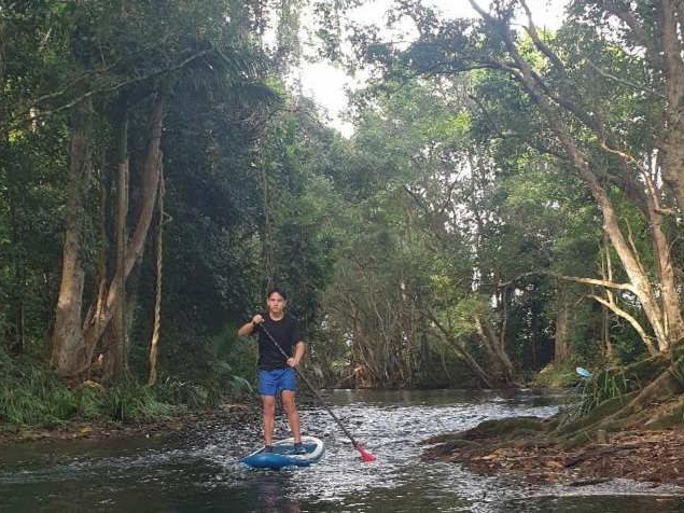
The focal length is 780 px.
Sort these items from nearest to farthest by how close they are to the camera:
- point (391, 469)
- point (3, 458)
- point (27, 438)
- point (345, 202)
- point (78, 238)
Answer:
point (391, 469), point (3, 458), point (27, 438), point (78, 238), point (345, 202)

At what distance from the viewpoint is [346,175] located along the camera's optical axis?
3972cm

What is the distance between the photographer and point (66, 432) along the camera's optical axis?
44.3 ft

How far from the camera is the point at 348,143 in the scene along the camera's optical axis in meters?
41.8

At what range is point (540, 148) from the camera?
2059 centimetres

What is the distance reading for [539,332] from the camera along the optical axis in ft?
138

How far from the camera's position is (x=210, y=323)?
2375 cm

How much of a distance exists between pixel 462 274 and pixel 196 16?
44.7 ft

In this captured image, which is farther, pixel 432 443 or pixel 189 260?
pixel 189 260

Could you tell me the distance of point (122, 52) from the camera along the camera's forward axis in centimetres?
1546

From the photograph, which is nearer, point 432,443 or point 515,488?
point 515,488

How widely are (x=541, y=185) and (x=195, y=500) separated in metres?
24.0

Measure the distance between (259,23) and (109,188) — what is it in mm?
8588

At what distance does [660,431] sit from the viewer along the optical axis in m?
8.11

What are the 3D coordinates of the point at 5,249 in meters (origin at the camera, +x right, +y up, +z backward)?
(-7.68, 0.16, -17.85)

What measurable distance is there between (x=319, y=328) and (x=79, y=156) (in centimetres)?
2815

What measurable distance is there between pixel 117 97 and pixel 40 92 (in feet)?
13.0

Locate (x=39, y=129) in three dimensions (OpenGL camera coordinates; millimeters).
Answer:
(-6305, 2636, -16280)

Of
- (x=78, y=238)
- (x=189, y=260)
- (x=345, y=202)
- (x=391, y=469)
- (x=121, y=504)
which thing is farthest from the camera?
(x=345, y=202)

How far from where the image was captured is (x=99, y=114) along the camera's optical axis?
17.3 m

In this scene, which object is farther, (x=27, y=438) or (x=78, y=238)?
(x=78, y=238)

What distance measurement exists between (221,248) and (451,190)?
19391 mm

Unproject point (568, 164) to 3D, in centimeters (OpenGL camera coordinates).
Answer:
(608, 247, -2103)
